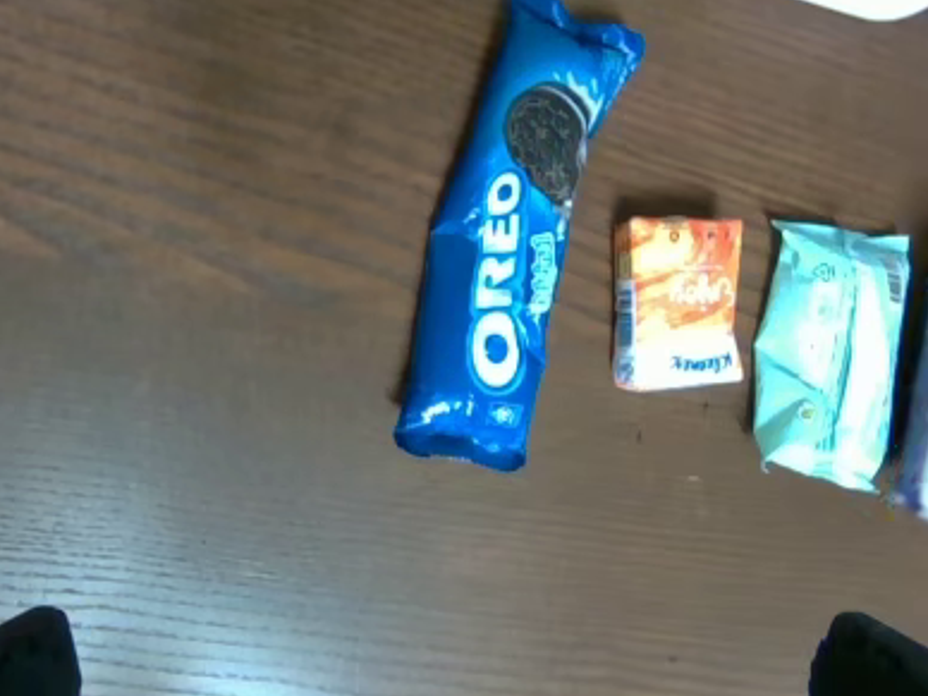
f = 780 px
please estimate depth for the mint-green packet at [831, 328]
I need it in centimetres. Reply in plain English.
The depth of the mint-green packet at [831, 328] is 35.8 centimetres.
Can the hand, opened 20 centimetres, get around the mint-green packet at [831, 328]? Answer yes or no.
yes
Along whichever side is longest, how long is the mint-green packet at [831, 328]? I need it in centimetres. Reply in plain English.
Along its longest axis, the mint-green packet at [831, 328] measures 11.7 centimetres.
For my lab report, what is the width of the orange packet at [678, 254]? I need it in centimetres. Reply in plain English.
Measured across, the orange packet at [678, 254] comes to 5.1 centimetres.
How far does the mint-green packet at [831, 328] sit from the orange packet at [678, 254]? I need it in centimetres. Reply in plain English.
The real-world distance between the orange packet at [678, 254] and the mint-green packet at [831, 328] is approximately 9.0 centimetres.
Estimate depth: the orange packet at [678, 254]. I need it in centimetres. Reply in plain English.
The range from the camera to the orange packet at [678, 254] is 33.1 centimetres.
